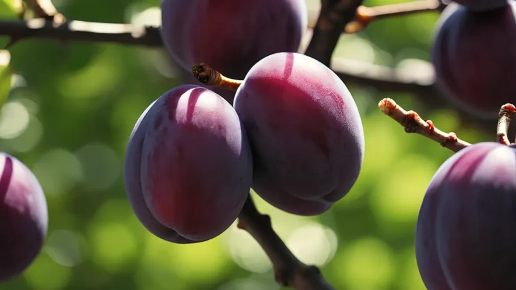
how wide would u say the plum at 300,133 is
Tell me briefly. Around 3.7 cm across.
The length of the plum at 300,133 is what? Tell me briefly. Maybe 5.4 cm.
How much distance separates the camera from the plum at 300,133? Tell me briefly. The camera is 30.7 cm from the plum at 300,133.
